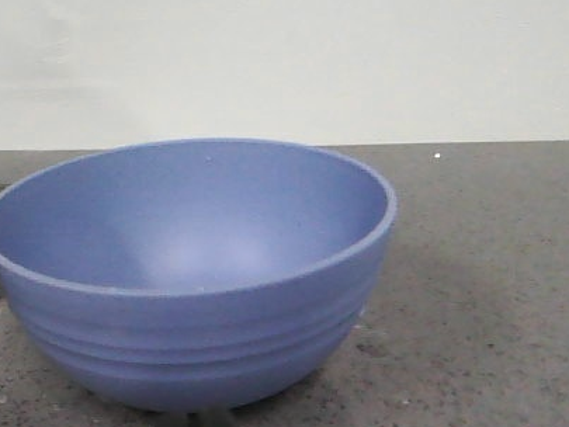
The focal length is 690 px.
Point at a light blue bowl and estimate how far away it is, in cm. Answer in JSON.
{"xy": [187, 274], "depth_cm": 32.2}
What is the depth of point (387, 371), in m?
0.274
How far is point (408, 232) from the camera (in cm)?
39.4
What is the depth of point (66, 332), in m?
0.206
